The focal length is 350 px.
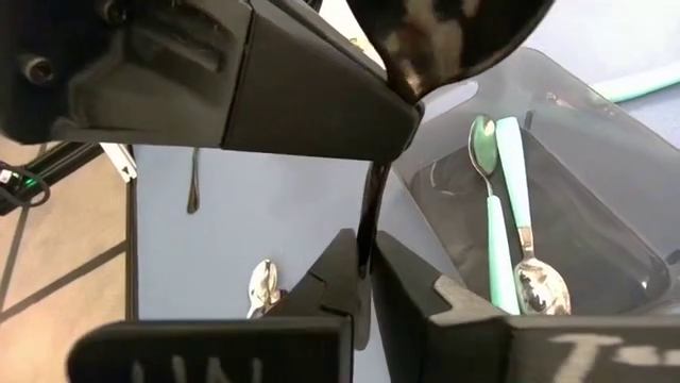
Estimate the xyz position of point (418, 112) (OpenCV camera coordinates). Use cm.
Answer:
(1.6, -1.7, 7.2)

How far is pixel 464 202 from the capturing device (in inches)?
11.94

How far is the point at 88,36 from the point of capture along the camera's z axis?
6.7 cm

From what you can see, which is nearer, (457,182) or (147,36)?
(147,36)

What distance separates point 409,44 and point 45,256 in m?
2.552

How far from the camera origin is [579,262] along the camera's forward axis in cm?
24.9

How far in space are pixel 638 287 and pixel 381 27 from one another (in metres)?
0.269

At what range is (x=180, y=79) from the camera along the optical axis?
0.071 m

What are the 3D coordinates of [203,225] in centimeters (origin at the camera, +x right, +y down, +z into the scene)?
(-15.8, 3.7, 40.8)

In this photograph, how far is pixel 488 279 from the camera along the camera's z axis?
26.4 cm

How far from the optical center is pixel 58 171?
1.840ft

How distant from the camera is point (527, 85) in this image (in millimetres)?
281

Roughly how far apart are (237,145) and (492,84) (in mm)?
277

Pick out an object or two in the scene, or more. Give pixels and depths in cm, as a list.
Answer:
- glossy dark spoon (446, 31): 6.3 cm

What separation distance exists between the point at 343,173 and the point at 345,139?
0.300m

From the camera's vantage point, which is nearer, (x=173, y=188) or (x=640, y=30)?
(x=640, y=30)

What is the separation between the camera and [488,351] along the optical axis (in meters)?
0.043

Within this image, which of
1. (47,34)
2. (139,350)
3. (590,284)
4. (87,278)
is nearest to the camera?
(139,350)
